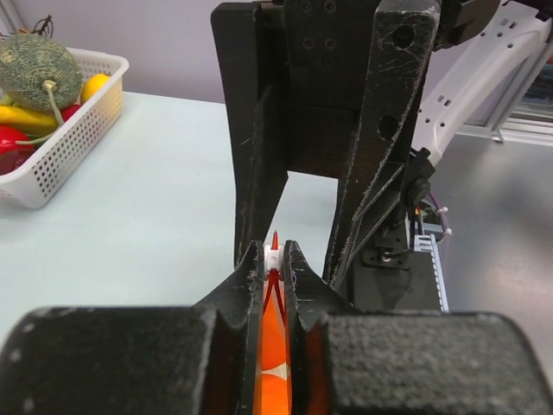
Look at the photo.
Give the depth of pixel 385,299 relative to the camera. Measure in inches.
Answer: 17.8 inches.
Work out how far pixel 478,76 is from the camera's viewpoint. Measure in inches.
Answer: 15.2 inches.
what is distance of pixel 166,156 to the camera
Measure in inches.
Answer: 24.5 inches.
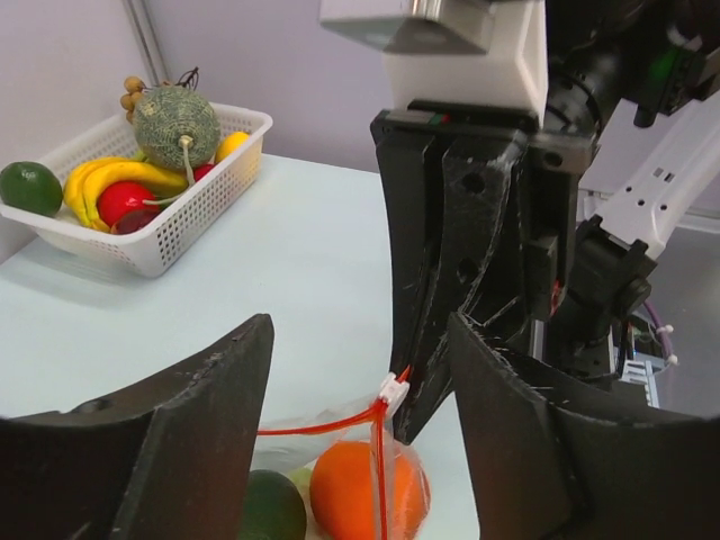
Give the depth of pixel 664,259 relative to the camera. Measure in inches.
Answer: 24.3 inches.
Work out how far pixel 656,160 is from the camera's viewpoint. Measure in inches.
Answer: 15.7 inches.
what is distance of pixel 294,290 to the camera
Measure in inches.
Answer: 22.8 inches.
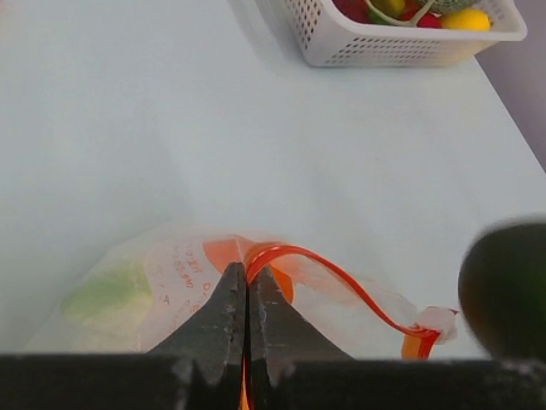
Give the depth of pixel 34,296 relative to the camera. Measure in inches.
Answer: 13.7 inches.
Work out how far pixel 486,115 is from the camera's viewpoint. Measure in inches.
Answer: 28.4 inches.
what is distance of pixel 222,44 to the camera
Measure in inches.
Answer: 21.7 inches.
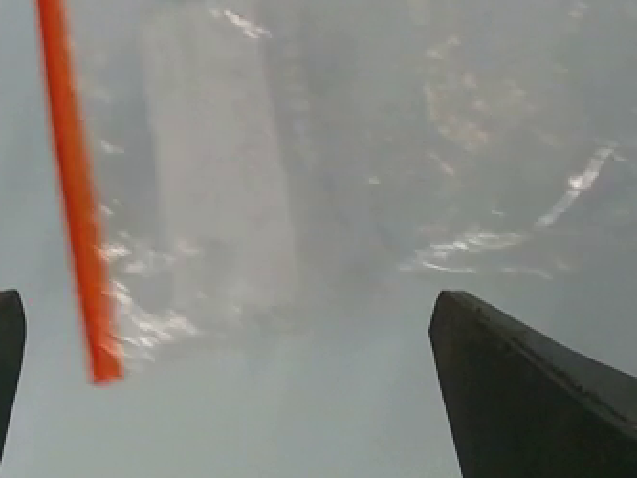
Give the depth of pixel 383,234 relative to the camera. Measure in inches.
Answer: 14.2 inches.
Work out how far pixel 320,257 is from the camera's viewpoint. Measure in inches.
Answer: 14.7 inches.
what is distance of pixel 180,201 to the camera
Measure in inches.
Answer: 16.7 inches.
